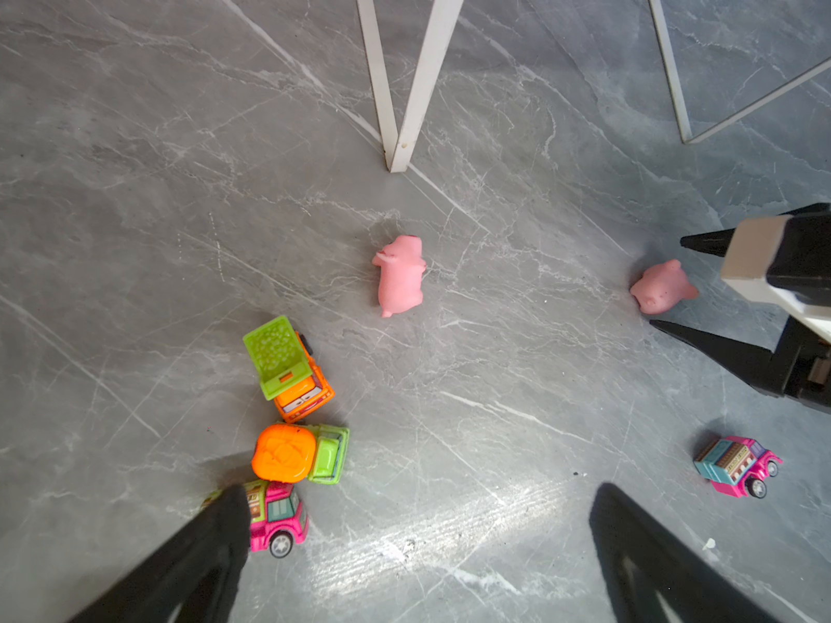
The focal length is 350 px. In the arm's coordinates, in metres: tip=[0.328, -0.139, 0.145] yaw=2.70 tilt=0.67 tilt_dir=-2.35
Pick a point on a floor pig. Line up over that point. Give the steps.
Floor pig: at (400, 275)
Where the gripper would land: (366, 426)
Error right in the image ≈ 0.015 m
Error up in the image ≈ 0.086 m
Image right, in the arm's axes = (cos(yaw), sin(yaw)) = (cos(2.70), sin(2.70)) = (-0.904, 0.427)
Image up, in the arm's axes = (-sin(yaw), cos(yaw)) = (-0.427, -0.904)
Move = error right · image right + error up · image up = 0.015 · (-0.904, 0.427) + 0.086 · (-0.427, -0.904) = (-0.050, -0.071) m
Target = tip + move = (0.328, -0.139) + (-0.050, -0.071) = (0.278, -0.210) m
Distance to move = √((-0.050)² + (-0.071)²) = 0.087 m
Lined up already (within 0.02 m)? 0.087 ≥ 0.02, so no
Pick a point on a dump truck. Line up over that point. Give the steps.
Dump truck: at (291, 369)
Where the gripper would land: (366, 426)
Error right in the image ≈ -0.044 m
Error up in the image ≈ 0.035 m
Image right, in the arm's axes = (cos(yaw), sin(yaw)) = (cos(2.70), sin(2.70)) = (-0.904, 0.427)
Image up, in the arm's axes = (-sin(yaw), cos(yaw)) = (-0.427, -0.904)
Move = error right · image right + error up · image up = -0.044 · (-0.904, 0.427) + 0.035 · (-0.427, -0.904) = (0.025, -0.050) m
Target = tip + move = (0.328, -0.139) + (0.025, -0.050) = (0.353, -0.189) m
Distance to move = √(0.025² + (-0.050)²) = 0.056 m
Lined up already (within 0.02 m)? 0.056 ≥ 0.02, so no
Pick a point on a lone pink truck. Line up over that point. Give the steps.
Lone pink truck: at (736, 466)
Where the gripper would land: (366, 426)
Error right in the image ≈ 0.273 m
Error up in the image ≈ -0.036 m
Image right, in the arm's axes = (cos(yaw), sin(yaw)) = (cos(2.70), sin(2.70)) = (-0.904, 0.427)
Image up, in the arm's axes = (-sin(yaw), cos(yaw)) = (-0.427, -0.904)
Move = error right · image right + error up · image up = 0.273 · (-0.904, 0.427) + (-0.036) · (-0.427, -0.904) = (-0.231, 0.149) m
Target = tip + move = (0.328, -0.139) + (-0.231, 0.149) = (0.097, 0.010) m
Distance to move = √((-0.231)² + 0.149²) = 0.275 m
Lined up already (within 0.02 m)? 0.275 ≥ 0.02, so no
